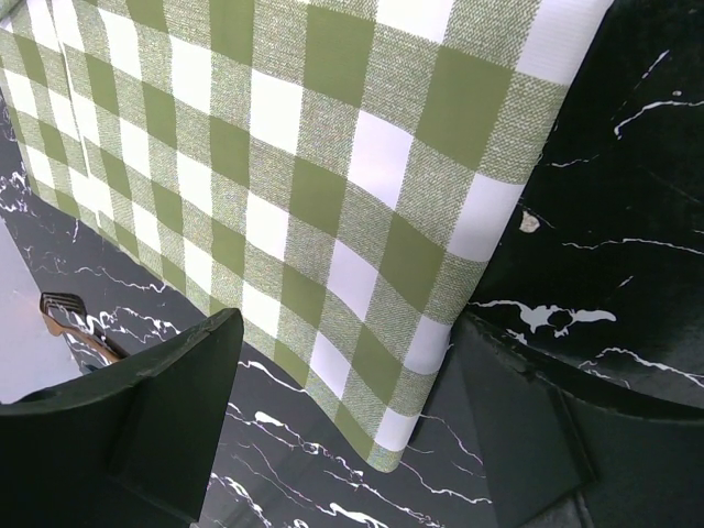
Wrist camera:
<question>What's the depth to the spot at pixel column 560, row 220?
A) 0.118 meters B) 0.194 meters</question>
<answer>A) 0.118 meters</answer>
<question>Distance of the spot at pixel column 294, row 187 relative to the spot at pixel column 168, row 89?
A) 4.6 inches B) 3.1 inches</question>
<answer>B) 3.1 inches</answer>
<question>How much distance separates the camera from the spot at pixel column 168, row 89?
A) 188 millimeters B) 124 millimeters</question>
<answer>A) 188 millimeters</answer>
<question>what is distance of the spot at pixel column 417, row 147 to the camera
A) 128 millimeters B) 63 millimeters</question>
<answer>A) 128 millimeters</answer>
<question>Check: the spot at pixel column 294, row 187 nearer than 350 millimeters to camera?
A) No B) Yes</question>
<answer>B) Yes</answer>
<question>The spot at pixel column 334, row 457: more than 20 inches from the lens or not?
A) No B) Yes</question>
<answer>A) No</answer>
